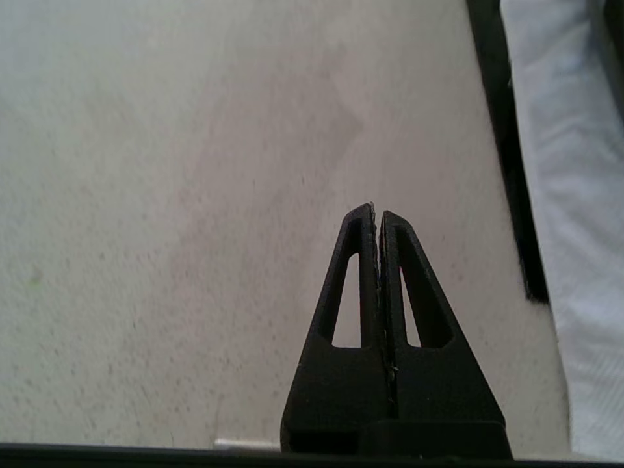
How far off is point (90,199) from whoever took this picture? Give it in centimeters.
35.1

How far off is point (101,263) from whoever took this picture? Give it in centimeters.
32.1

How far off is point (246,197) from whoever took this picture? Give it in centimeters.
34.8

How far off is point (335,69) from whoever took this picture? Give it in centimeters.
43.3

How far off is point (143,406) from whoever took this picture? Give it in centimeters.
26.8

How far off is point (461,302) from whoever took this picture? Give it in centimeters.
29.6

